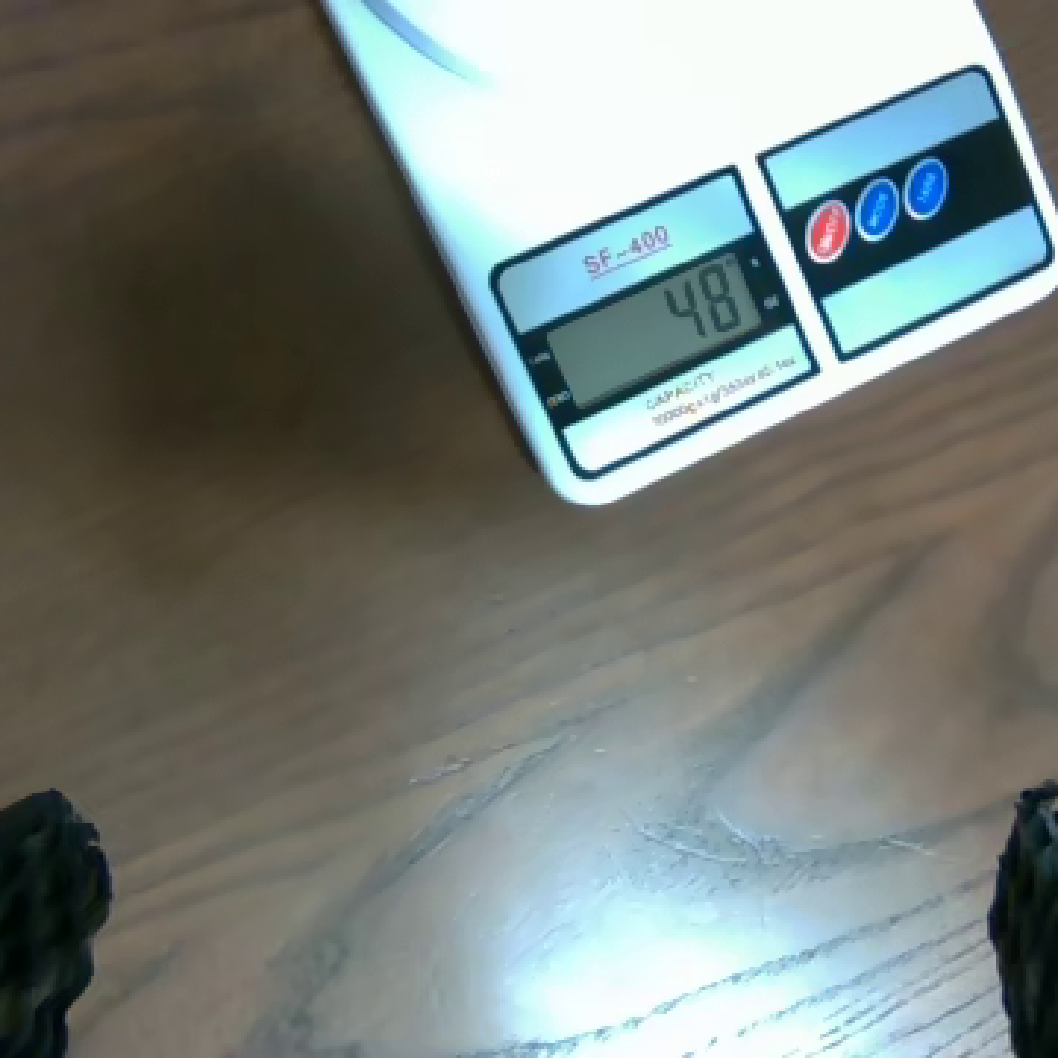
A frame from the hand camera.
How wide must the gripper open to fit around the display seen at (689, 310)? 0.8 inches.
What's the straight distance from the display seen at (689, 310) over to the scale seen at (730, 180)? 1.3 inches.
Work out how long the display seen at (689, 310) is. 2.0 inches.
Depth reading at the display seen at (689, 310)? 9.1 inches.
